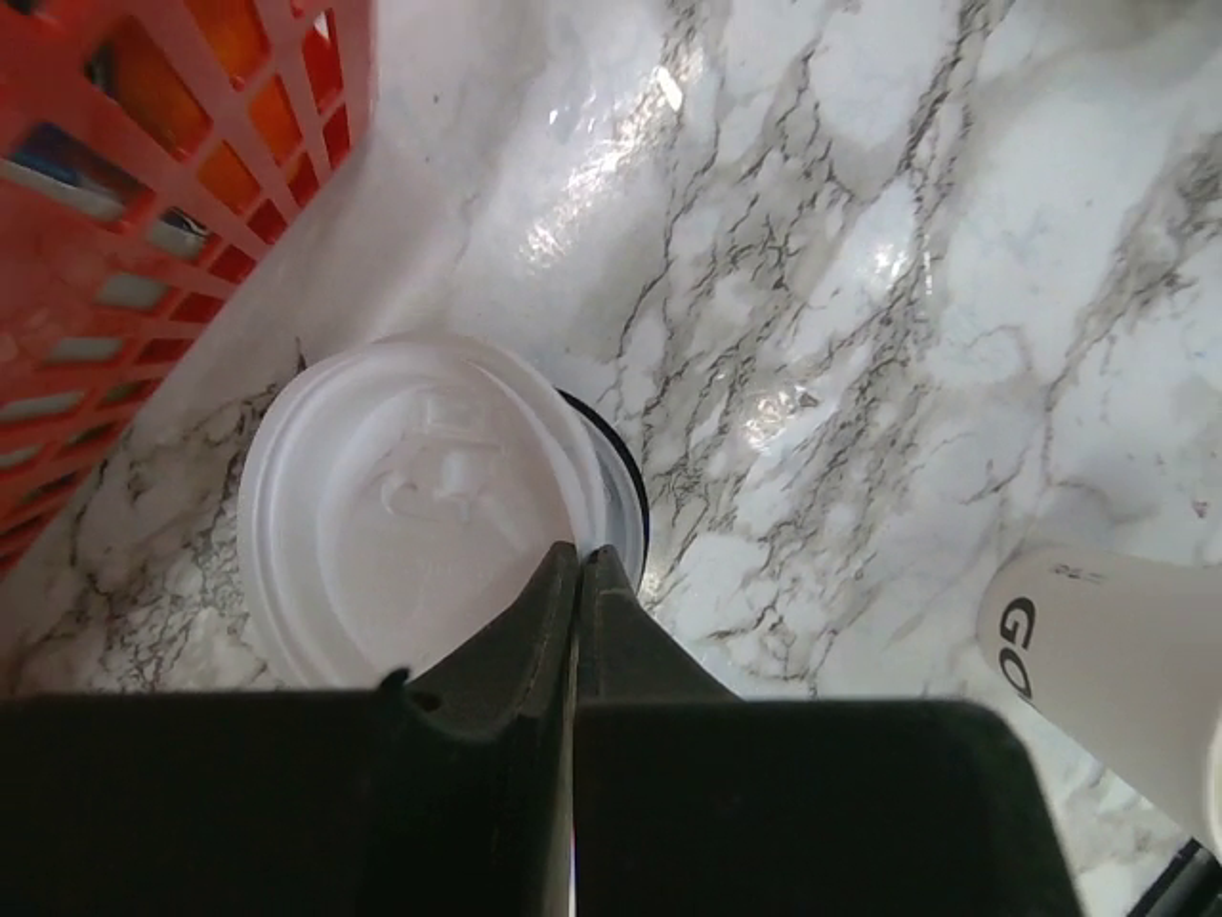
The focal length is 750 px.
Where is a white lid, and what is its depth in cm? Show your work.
Location: (417, 472)
Edges: (251, 603), (550, 388)
Apparent span = sqrt((550 - 251)^2 + (603 - 388)^2) = 368 px
True span ≈ 8.9 cm
Distance from the camera = focal length * true span / apparent span = 750 * 8.9 / 368 = 18.1 cm
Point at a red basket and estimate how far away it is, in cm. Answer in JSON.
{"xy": [193, 119], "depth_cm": 11.7}
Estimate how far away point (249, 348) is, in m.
0.236
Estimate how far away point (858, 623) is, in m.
0.289
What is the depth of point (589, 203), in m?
0.249
